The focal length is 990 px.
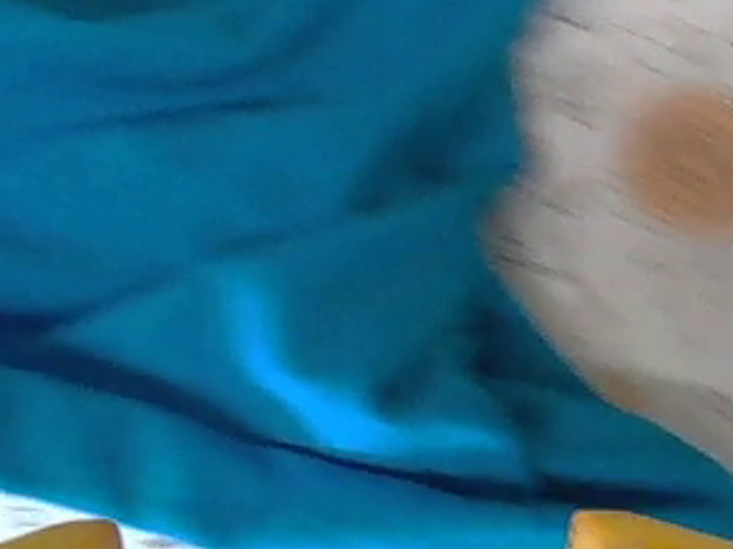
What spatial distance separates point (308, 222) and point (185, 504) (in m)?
0.073

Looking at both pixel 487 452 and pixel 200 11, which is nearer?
pixel 487 452

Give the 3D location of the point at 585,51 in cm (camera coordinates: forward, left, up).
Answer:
(26.7, -6.0, 6.1)

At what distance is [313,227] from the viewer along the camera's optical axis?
0.242m

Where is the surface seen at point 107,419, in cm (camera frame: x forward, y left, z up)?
(23.4, 6.1, -3.4)

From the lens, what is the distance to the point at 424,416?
0.225 m

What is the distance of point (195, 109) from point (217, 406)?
0.077 meters

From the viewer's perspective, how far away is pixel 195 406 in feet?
0.784

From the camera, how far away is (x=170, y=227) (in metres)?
0.248

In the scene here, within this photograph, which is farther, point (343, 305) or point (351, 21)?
point (351, 21)

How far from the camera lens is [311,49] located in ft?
0.858

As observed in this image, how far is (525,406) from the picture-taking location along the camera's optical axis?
23.3 centimetres

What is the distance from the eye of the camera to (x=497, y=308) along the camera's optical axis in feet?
0.815

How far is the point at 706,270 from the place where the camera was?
0.813 ft

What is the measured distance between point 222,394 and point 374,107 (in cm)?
8.2

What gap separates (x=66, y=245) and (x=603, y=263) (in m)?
0.137

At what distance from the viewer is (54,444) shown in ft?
0.752

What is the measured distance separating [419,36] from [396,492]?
0.395 feet

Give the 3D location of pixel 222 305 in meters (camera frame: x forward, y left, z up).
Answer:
(0.234, 0.034, -0.007)

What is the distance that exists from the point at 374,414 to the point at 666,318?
0.079m

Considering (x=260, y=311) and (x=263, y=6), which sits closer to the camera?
(x=260, y=311)
